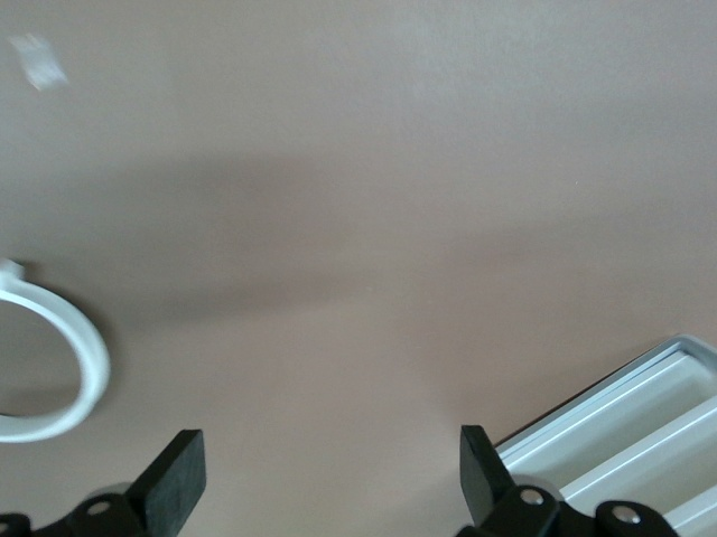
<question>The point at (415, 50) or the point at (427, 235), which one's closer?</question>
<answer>the point at (415, 50)</answer>
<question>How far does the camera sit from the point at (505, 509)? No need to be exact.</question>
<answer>4 inches</answer>
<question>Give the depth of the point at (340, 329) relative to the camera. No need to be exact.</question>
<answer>17 inches</answer>
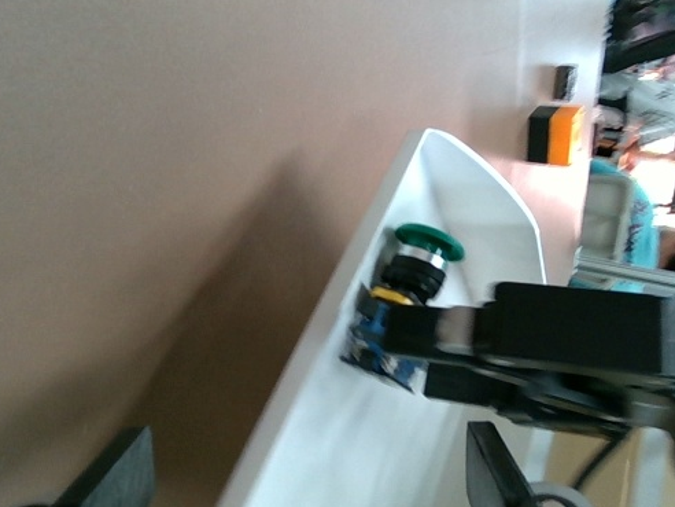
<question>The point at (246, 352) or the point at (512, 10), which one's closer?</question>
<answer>the point at (246, 352)</answer>
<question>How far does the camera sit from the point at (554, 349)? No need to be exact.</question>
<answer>8 inches</answer>
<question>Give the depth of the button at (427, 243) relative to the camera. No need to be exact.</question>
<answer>11 inches</answer>
